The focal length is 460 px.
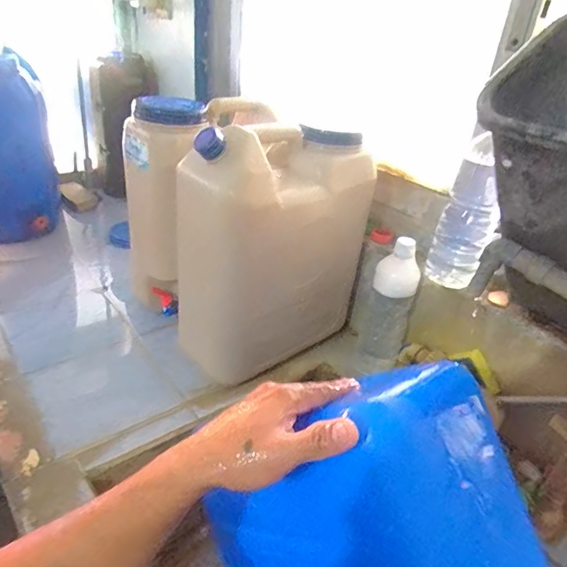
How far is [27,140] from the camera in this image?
1129mm

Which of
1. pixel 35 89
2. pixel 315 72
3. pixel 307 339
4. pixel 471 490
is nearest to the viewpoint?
pixel 471 490

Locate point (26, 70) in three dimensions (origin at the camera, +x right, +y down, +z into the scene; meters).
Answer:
(-0.574, -0.476, 1.020)

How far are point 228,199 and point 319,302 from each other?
11.32 inches

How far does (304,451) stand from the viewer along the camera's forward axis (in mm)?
320

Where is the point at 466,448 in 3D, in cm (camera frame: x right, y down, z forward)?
(26.2, 23.6, 65.4)

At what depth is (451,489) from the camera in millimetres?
649

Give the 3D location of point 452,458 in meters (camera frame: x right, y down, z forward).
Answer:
(0.245, 0.253, 0.660)

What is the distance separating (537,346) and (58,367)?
0.78 metres

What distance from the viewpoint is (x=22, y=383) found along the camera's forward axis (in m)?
0.74

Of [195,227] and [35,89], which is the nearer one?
[195,227]

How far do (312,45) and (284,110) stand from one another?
17.0 cm

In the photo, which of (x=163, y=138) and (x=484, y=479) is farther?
(x=163, y=138)

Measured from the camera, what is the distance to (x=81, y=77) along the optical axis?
1.21 metres

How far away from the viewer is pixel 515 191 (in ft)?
1.61

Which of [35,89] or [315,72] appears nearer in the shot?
[35,89]

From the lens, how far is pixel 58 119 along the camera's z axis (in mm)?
1272

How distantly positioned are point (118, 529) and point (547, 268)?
0.50 m

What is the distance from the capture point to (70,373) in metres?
0.79

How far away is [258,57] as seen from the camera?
113.9 cm

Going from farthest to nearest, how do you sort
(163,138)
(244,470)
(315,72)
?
(315,72)
(163,138)
(244,470)

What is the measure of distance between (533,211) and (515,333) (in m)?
0.26

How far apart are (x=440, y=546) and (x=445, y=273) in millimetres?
404
